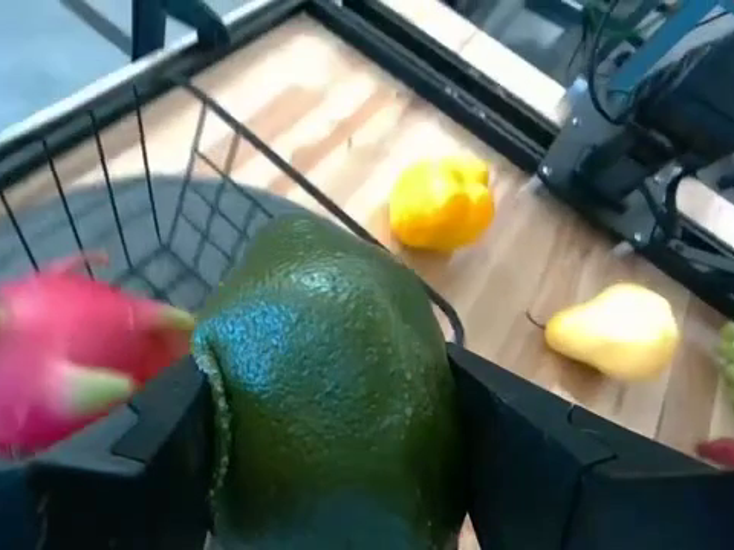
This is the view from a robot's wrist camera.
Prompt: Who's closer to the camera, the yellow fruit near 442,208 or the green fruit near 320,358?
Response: green fruit

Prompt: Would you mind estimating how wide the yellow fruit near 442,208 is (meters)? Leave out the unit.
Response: 0.081

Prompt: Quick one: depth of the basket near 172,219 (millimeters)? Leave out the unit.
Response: 375

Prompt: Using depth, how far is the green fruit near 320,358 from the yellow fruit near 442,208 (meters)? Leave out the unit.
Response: 0.319

